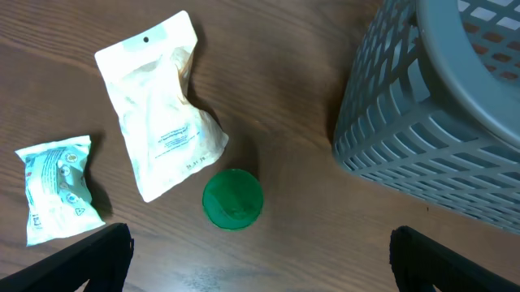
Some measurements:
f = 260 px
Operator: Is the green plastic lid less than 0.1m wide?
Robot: yes
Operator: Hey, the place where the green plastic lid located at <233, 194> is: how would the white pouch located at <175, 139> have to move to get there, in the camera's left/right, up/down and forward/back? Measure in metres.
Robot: right: 0.079m; down: 0.060m; back: 0.053m
